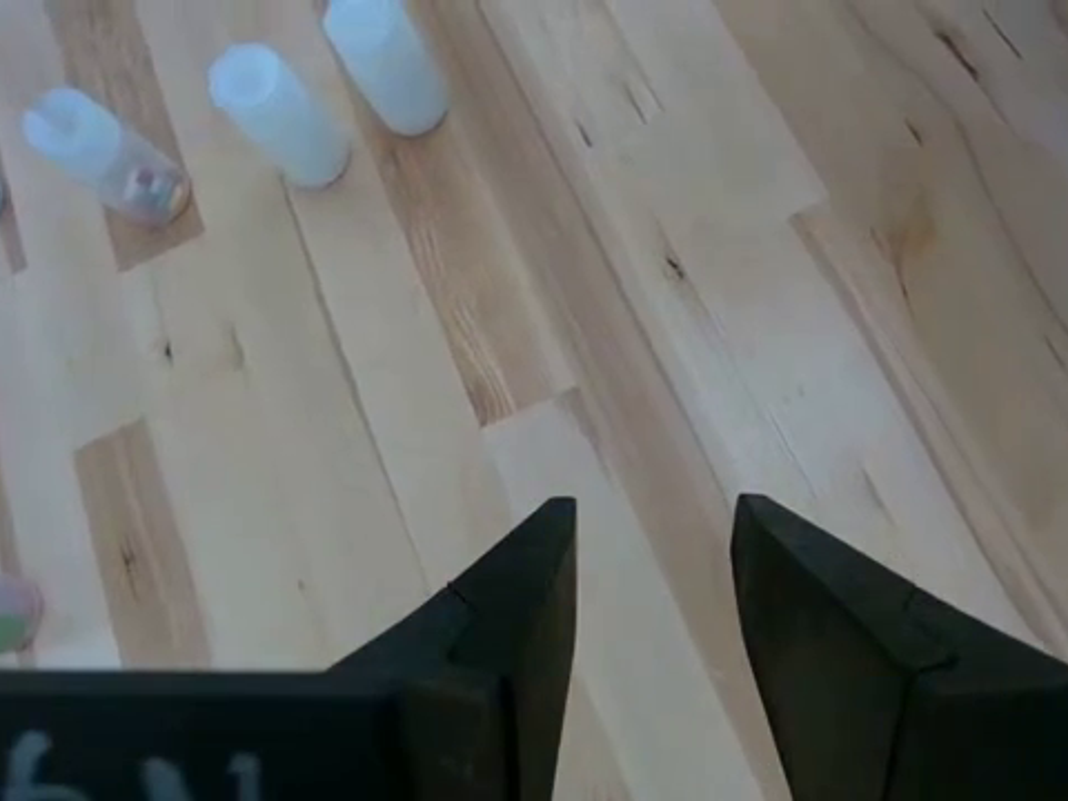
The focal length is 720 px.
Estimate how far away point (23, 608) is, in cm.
30.0
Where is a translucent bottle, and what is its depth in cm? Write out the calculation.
Location: (78, 134)
Opposite edges: (87, 183), (129, 129)
Apparent size = √((129 − 87)² + (183 − 129)²) = 68 px
Real size ≈ 2.9 cm
Depth = focal length × real size ÷ apparent size = 720 × 2.9 ÷ 68 = 30.7 cm
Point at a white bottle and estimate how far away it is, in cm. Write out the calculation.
Location: (414, 110)
Opposite edges: (354, 80), (420, 43)
Apparent size = √((420 − 354)² + (80 − 43)²) = 76 px
Real size ≈ 3.1 cm
Depth = focal length × real size ÷ apparent size = 720 × 3.1 ÷ 76 = 29.4 cm
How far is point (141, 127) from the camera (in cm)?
36.1
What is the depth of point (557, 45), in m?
0.340
